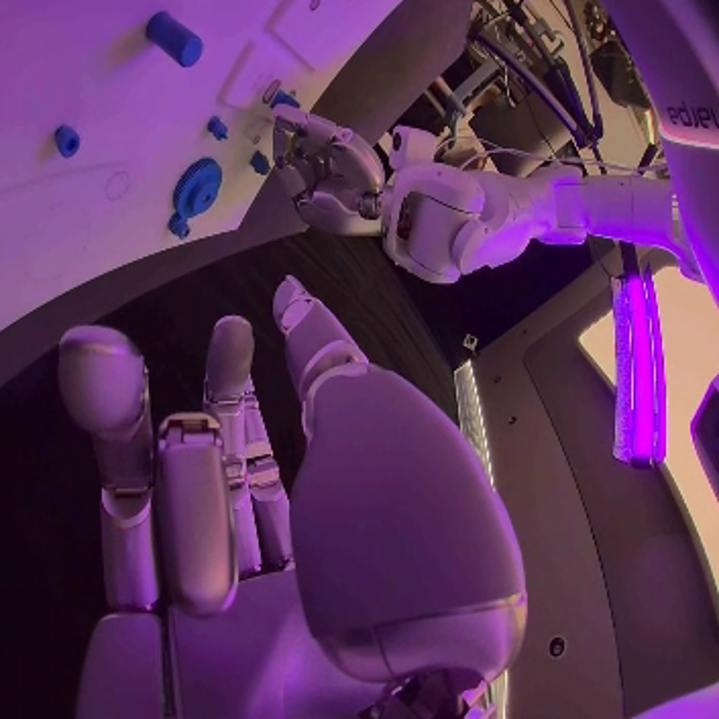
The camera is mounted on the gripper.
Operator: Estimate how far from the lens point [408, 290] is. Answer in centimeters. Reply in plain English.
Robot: Measured from the camera, point [408, 290] is 292.9 cm away.
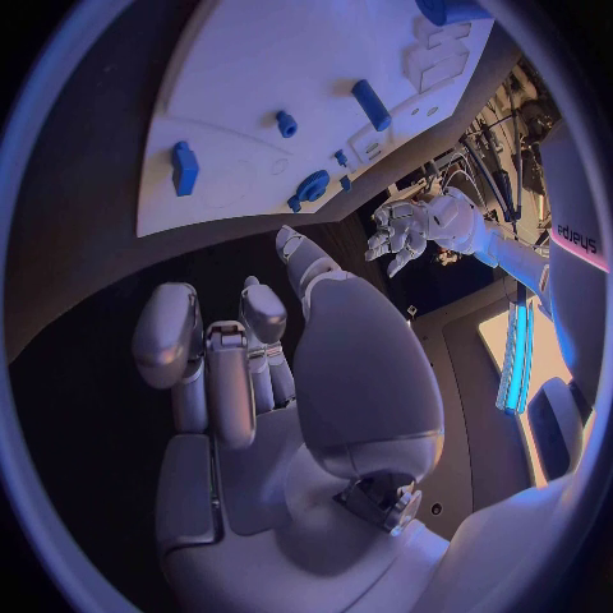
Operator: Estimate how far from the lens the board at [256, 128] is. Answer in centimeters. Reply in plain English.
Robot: Measured from the camera, the board at [256, 128] is 9.5 cm away.
